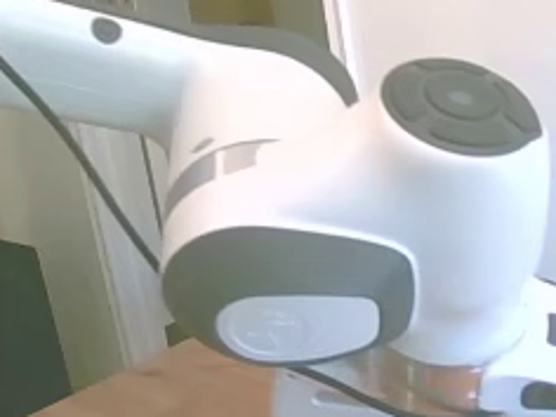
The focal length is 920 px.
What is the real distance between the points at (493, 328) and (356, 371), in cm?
9.8
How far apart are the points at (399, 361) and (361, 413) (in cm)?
8.4
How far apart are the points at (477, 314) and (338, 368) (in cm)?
11.0
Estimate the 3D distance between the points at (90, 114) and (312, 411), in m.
0.21
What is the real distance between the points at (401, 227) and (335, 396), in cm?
17.4
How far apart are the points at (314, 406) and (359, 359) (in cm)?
4.7
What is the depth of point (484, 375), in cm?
45.9
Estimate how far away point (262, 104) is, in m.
0.44
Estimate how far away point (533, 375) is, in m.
0.47
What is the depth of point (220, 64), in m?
0.46
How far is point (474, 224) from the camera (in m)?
0.39
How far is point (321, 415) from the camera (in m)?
0.54
